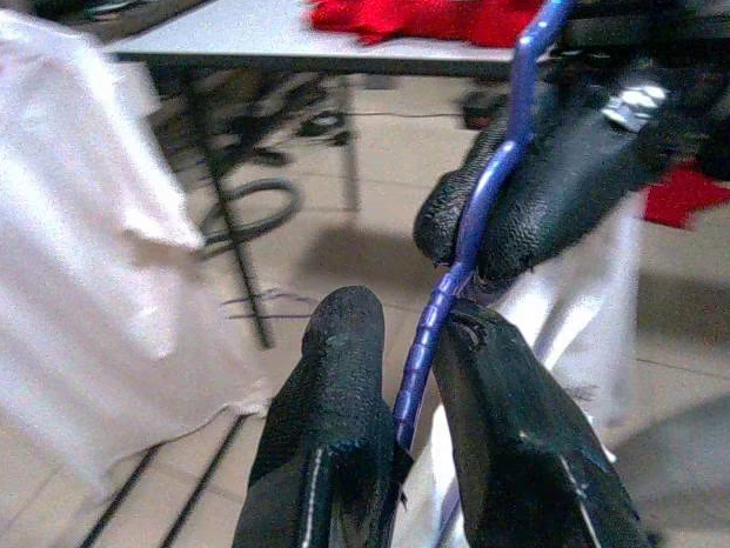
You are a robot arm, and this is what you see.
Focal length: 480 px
(1) Depth of the surface at (x=527, y=191) from the viewer?
Solution: 10.1 cm
(2) Along the viewing direction, how far away is the surface at (x=474, y=20)?
Solution: 54.7 cm
(3) How far from the camera would you say the surface at (x=208, y=381) is?
Solution: 94.2 cm
(4) From where this photo was taken, how far away is the surface at (x=37, y=199)?
Solution: 58.3 cm
(5) Quick one: depth of the surface at (x=47, y=45)?
Solution: 49.8 cm
(6) The surface at (x=587, y=158) is how far from the camera?
Solution: 10.6 cm
(7) How far does the surface at (x=441, y=352) lie from the point of view of this shot?
Solution: 8.8 cm
(8) How far would I have to move to get from the surface at (x=208, y=381) to the surface at (x=587, y=158) in a straight line?
Solution: 94.1 cm
